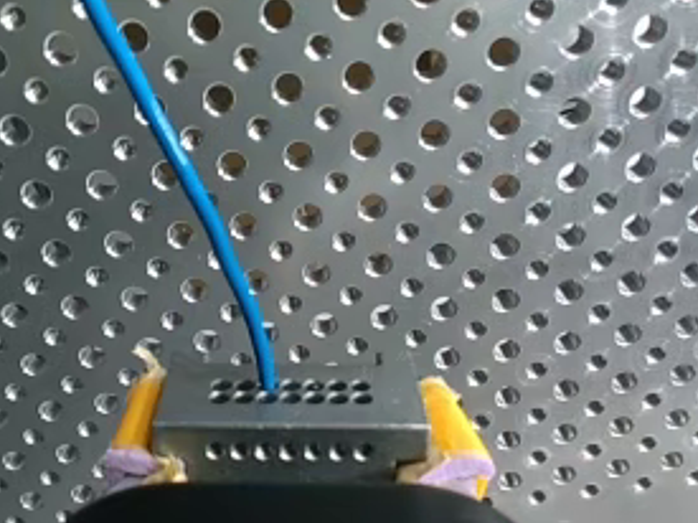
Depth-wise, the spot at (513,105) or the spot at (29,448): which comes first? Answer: The closer one is the spot at (513,105).
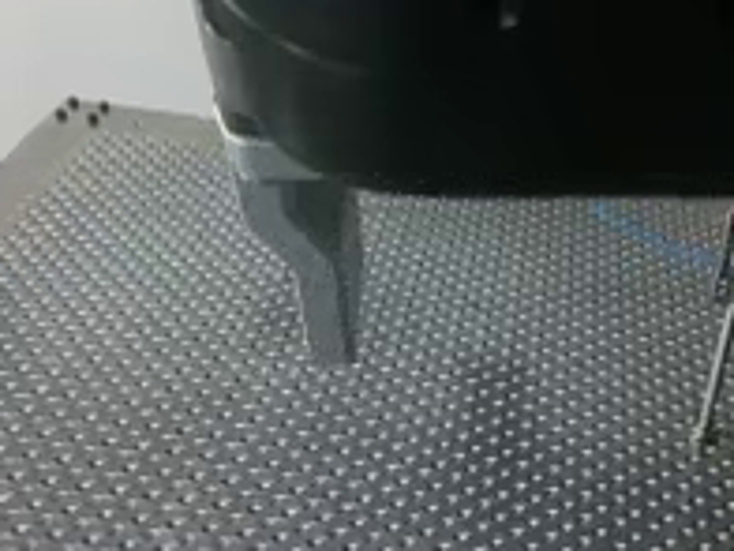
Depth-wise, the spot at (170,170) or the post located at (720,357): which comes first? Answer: The closer one is the post located at (720,357).
